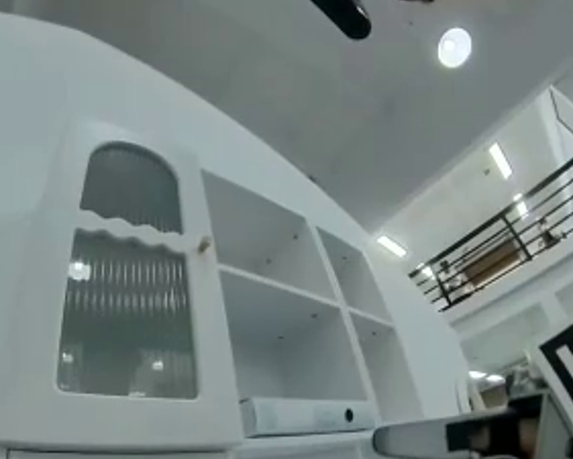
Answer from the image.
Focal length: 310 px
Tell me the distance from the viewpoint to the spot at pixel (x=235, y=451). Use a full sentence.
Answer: The spot at pixel (x=235, y=451) lies at roughly 13.4 inches from the camera.
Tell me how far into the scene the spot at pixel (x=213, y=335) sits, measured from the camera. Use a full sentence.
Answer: The spot at pixel (x=213, y=335) is at a depth of 16.3 inches.
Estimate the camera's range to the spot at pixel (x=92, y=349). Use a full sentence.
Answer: The range from the camera to the spot at pixel (x=92, y=349) is 11.1 inches.
